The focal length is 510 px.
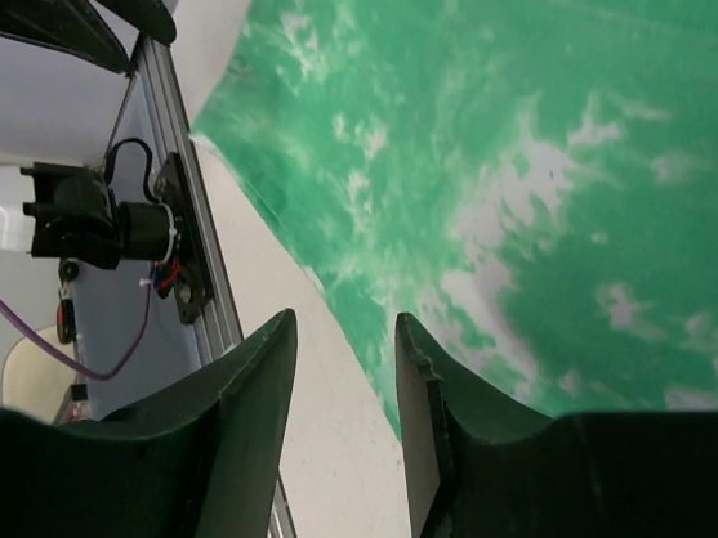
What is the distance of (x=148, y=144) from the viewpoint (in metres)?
0.662

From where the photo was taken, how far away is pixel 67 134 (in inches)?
30.43

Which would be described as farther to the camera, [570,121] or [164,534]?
[570,121]

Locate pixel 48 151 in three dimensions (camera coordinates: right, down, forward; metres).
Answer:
(-0.483, -0.183, 0.783)

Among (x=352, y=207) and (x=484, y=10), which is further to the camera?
(x=352, y=207)

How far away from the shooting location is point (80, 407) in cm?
85.1

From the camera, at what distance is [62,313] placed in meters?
0.963

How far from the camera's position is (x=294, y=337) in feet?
0.474

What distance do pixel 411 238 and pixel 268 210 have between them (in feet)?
0.392

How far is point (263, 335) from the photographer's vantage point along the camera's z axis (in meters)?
0.122

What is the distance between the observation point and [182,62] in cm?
59.3

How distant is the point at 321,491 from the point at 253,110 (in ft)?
0.865

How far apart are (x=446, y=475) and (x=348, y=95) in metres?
0.257

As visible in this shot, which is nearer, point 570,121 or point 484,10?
point 570,121

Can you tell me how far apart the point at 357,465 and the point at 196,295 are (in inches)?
10.66

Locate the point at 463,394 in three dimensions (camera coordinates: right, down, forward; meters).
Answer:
(0.018, 0.022, 0.087)

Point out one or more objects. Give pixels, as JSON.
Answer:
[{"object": "trousers", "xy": [572, 183]}]

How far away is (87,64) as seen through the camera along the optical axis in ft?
2.283
